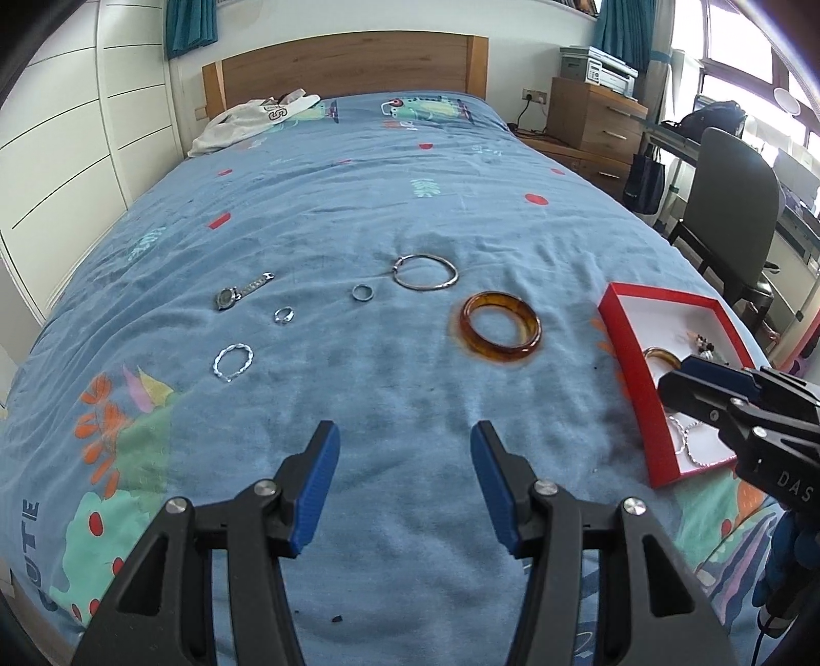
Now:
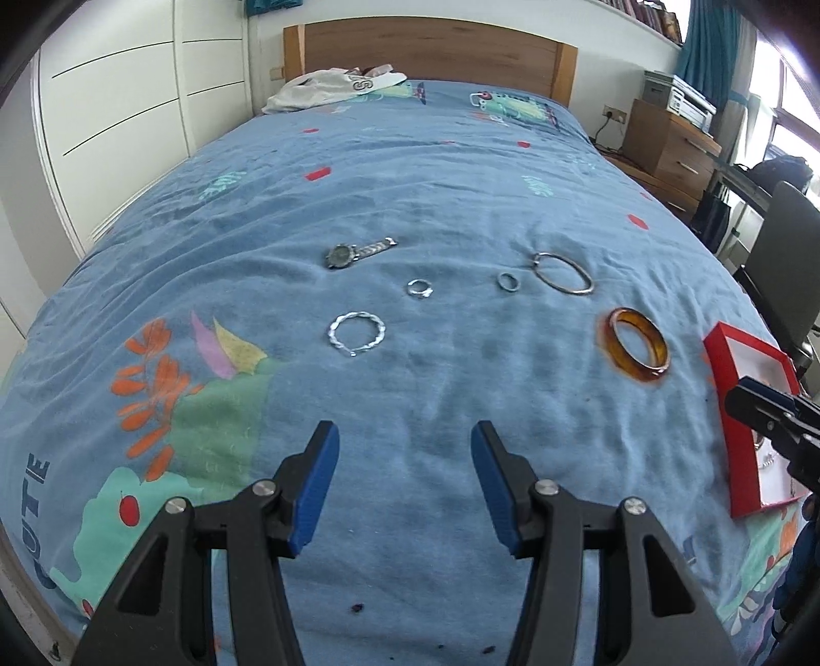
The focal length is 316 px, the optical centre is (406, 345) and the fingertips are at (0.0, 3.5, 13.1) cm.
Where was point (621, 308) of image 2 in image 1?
[481, 293]
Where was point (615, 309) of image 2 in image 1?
[474, 295]
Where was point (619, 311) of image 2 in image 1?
[476, 297]
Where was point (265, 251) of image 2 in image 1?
[171, 304]
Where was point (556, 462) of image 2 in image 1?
[392, 451]
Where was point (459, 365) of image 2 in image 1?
[309, 376]
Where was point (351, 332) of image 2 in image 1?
[229, 362]
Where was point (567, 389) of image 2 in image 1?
[410, 382]
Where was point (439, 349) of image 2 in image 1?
[292, 365]
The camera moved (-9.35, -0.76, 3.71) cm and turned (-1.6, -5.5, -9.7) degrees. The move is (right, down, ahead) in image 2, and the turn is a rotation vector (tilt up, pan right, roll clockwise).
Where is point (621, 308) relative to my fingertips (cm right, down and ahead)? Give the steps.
Match in image 1: (481, 293)
Lens distortion: too large to triangulate
Estimated depth ≈ 24.2 cm
Right of the camera ≈ 20.0 cm
Down from the camera ≈ -3.4 cm
Offset = (right, down, depth) - fingertips = (20.0, -3.4, 24.2) - (0.0, 3.5, 13.1) = (20.0, -6.9, 11.1) cm
Between the fingers? no
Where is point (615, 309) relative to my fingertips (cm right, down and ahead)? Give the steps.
Match in image 1: (474, 295)
Lens distortion: too large to triangulate
Estimated depth ≈ 24.2 cm
Right of the camera ≈ 19.2 cm
Down from the camera ≈ -3.3 cm
Offset = (right, down, depth) - fingertips = (19.2, -3.3, 24.2) - (0.0, 3.5, 13.1) = (19.2, -6.8, 11.1) cm
Between the fingers? no
